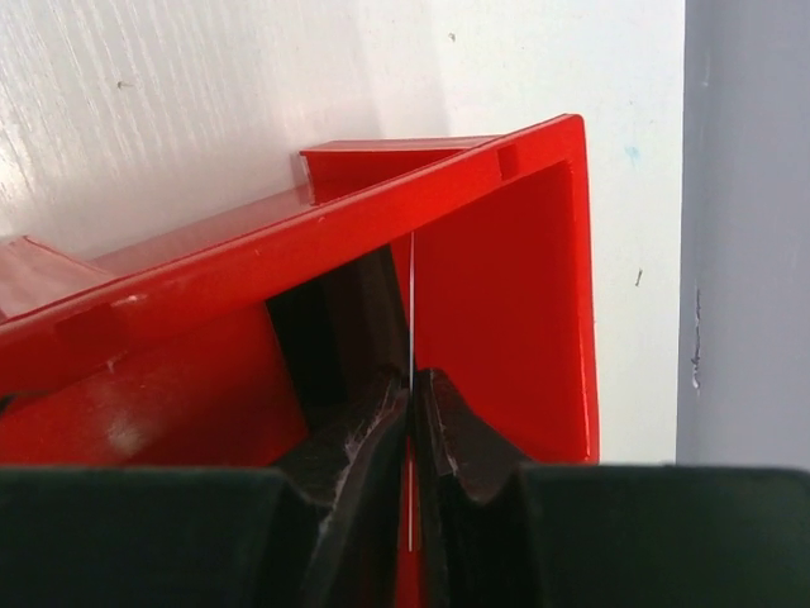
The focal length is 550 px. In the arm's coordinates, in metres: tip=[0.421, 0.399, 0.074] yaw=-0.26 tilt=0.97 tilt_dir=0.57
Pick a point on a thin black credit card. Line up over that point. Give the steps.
Thin black credit card: pixel (342, 329)
Going straight down, the gripper lands at: (335, 343)
Error right in the picture: about 0.001 m
Error up in the picture: about 0.004 m
Picture right, in the arm's axes = (cos(yaw), sin(yaw)) = (cos(-0.26), sin(-0.26)) = (0.966, -0.257)
Picture up, in the arm's axes = (-sin(yaw), cos(yaw)) = (0.257, 0.966)
Move = error right * picture right + error up * picture up = 0.001 * (0.966, -0.257) + 0.004 * (0.257, 0.966) = (0.002, 0.004) m
Goal = tip + move = (0.421, 0.399) + (0.002, 0.004) = (0.423, 0.403) m
Distance to move = sqrt(0.002^2 + 0.004^2) = 0.004 m
Already lined up (within 0.02 m)? 0.004 < 0.02, so yes
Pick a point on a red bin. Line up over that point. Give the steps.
Red bin: pixel (494, 291)
Going straight down, the gripper lands at: (335, 343)
Error right in the picture: about 0.038 m
Error up in the picture: about 0.016 m
Picture right, in the arm's axes = (cos(yaw), sin(yaw)) = (cos(-0.26), sin(-0.26)) = (0.966, -0.257)
Picture up, in the arm's axes = (-sin(yaw), cos(yaw)) = (0.257, 0.966)
Move = error right * picture right + error up * picture up = 0.038 * (0.966, -0.257) + 0.016 * (0.257, 0.966) = (0.041, 0.006) m
Goal = tip + move = (0.421, 0.399) + (0.041, 0.006) = (0.462, 0.405) m
Distance to move = sqrt(0.041^2 + 0.006^2) = 0.041 m
Already lined up (within 0.02 m)? 0.041 >= 0.02, so no
